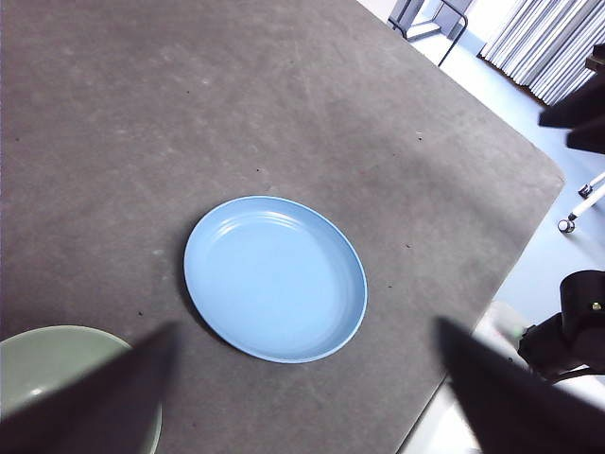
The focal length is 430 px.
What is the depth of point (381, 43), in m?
0.948
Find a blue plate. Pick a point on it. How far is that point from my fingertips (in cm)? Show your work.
Where the fingertips would meet: pixel (313, 330), depth: about 12.3 cm
Blue plate: pixel (276, 278), depth: about 46.9 cm
Forward = object depth - fingertip depth = 46.9 - 12.3 = 34.6 cm
Right of the fingertips: about -3.7 cm
Down from the fingertips: about 2.6 cm
Straight-line distance = sqrt(forward^2 + right^2 + down^2) = sqrt(34.6^2 + (-3.7)^2 + 2.6^2) = 34.9 cm
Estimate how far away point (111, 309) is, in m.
0.390
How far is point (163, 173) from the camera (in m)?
0.507
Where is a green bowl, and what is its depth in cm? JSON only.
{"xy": [43, 359], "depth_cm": 32.6}
